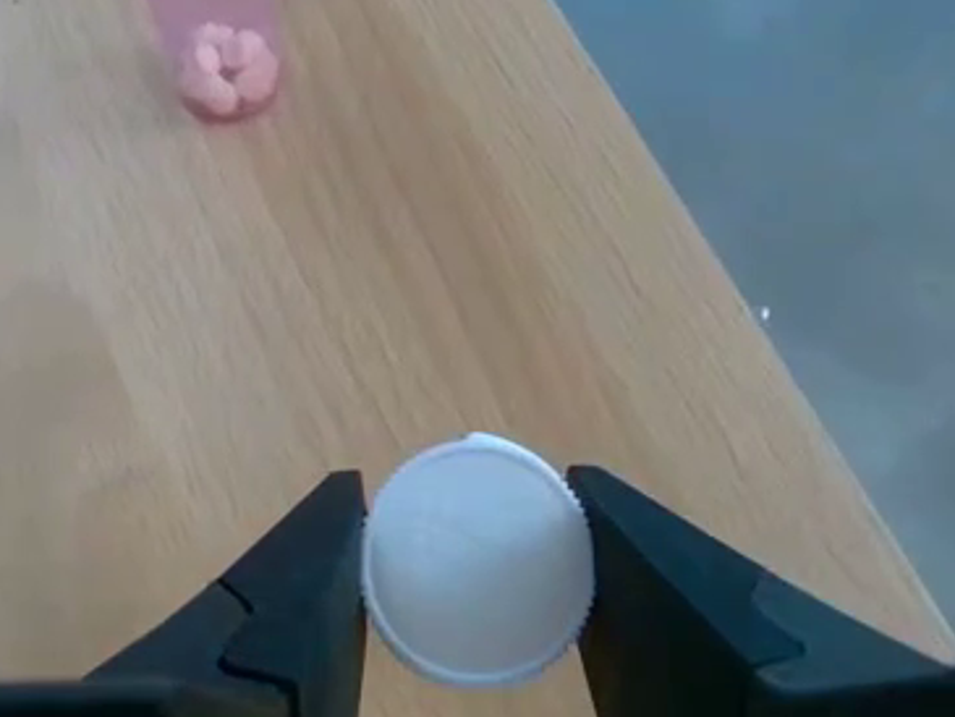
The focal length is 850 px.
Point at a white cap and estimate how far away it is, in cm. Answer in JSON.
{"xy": [474, 532], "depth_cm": 9.2}
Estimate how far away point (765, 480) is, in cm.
16.1
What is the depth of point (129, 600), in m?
0.149
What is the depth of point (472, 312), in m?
0.168
